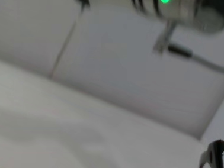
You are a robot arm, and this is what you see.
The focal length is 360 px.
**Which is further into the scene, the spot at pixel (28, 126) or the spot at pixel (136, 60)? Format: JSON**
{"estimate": "spot at pixel (136, 60)"}

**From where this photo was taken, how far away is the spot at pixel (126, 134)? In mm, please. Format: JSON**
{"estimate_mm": 653}

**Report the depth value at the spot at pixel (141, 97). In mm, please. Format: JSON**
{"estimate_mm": 770}

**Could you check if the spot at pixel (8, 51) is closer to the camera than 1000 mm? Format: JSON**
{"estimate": true}

